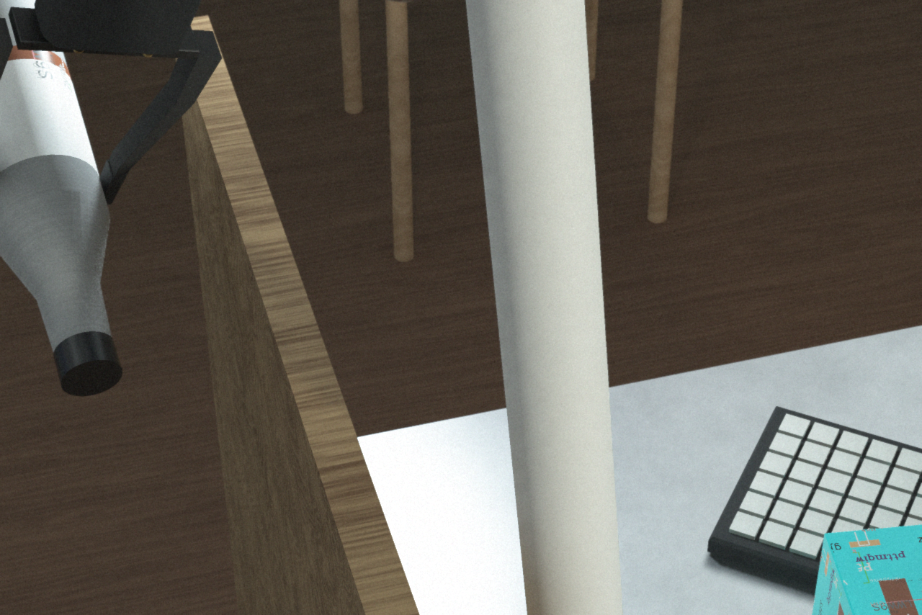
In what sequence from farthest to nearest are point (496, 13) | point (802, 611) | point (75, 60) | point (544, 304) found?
point (75, 60) → point (802, 611) → point (544, 304) → point (496, 13)

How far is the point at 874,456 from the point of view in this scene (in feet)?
4.226

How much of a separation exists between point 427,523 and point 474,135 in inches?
77.34

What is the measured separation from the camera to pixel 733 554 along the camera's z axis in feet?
4.068

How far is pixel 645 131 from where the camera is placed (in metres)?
3.197

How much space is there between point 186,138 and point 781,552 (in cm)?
42.7

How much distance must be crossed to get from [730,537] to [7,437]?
1627 millimetres

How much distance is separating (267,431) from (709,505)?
0.370 m

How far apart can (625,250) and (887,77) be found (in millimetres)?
626

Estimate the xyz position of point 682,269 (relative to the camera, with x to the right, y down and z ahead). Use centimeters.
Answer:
(31.5, -5.4, 293.8)

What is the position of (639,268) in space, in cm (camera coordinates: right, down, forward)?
(25.4, -5.5, 294.0)

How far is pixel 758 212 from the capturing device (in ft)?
9.967

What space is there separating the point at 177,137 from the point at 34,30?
2260 millimetres

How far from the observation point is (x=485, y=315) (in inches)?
112.73

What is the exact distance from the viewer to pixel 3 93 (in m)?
1.050

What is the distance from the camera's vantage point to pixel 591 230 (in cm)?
73.4

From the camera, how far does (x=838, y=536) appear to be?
0.986 meters

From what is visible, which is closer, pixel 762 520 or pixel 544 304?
pixel 544 304

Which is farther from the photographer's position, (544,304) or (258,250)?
(258,250)

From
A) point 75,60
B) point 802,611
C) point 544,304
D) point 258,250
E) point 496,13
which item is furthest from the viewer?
point 75,60

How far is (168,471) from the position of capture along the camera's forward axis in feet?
8.639

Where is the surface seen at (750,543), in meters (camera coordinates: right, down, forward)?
(0.174, 0.141, 1.237)
